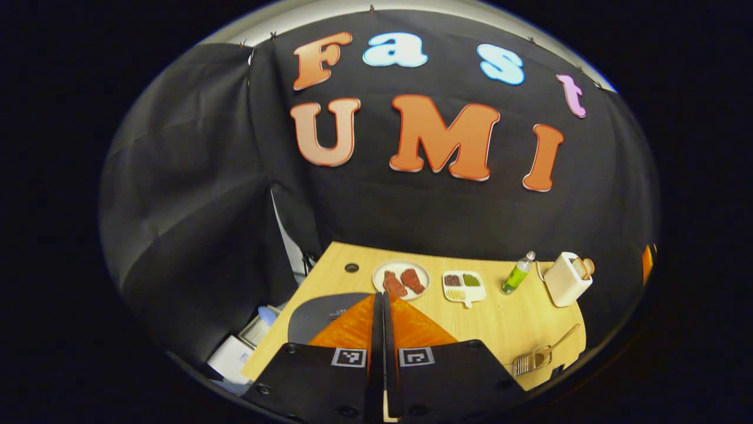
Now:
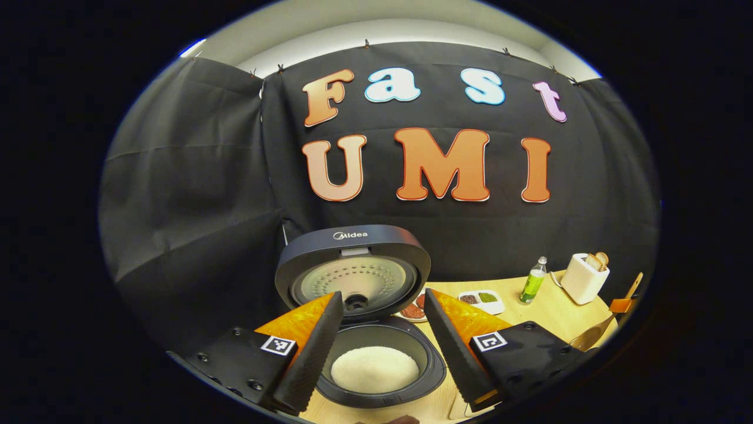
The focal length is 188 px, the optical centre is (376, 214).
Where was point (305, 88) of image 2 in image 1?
[296, 51]
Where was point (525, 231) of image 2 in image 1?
[520, 217]
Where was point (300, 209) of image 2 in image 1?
[289, 171]
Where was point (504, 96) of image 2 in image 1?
[523, 78]
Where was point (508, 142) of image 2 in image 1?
[520, 125]
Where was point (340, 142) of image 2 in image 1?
[331, 105]
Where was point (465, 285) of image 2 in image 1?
[451, 263]
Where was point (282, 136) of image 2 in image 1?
[270, 101]
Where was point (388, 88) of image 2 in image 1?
[390, 52]
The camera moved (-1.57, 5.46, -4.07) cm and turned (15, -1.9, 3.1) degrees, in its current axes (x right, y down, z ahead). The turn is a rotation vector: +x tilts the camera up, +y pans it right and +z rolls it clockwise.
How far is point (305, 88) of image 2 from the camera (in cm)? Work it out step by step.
Same point in image 1: (296, 51)
Lens distortion: too large to triangulate
Depth: about 69.7 cm
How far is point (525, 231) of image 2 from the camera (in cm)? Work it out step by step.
Same point in image 1: (520, 217)
Lens distortion: too large to triangulate
Depth: about 58.1 cm
